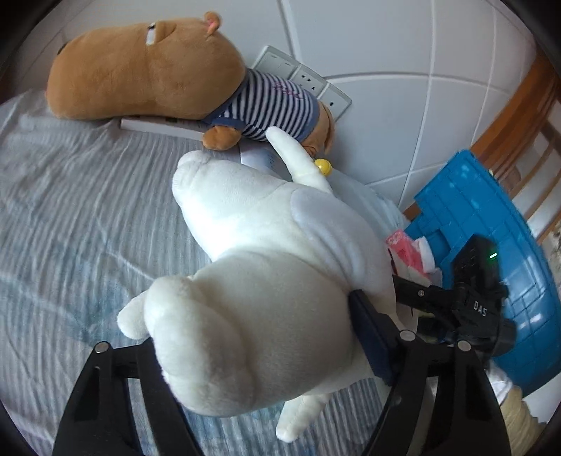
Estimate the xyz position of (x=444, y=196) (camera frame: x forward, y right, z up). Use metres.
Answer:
(0.378, 0.373, 0.091)

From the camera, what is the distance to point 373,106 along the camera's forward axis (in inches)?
18.28

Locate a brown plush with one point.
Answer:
[147, 70]

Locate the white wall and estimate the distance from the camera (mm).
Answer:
[386,88], 419 mm

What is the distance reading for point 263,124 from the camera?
29.2cm

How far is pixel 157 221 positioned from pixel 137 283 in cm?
6.2

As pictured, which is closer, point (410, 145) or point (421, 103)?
point (421, 103)

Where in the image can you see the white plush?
[267,291]

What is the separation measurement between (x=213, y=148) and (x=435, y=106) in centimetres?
70.6

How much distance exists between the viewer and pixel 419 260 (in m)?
0.344

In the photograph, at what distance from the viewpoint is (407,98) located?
44.6 cm

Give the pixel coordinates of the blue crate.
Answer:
(524, 257)

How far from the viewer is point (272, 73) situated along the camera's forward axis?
346 mm

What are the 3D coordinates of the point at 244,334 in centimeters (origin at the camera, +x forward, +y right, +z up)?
(7.2, -1.3, -3.5)

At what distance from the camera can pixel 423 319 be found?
18.5 cm

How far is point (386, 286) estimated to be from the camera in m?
0.120

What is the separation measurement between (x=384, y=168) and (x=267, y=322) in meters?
0.762

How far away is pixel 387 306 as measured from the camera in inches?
4.62

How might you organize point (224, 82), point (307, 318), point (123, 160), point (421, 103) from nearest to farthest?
point (307, 318), point (123, 160), point (224, 82), point (421, 103)

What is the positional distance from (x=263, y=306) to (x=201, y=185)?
0.268 feet

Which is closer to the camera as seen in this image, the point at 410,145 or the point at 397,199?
the point at 410,145
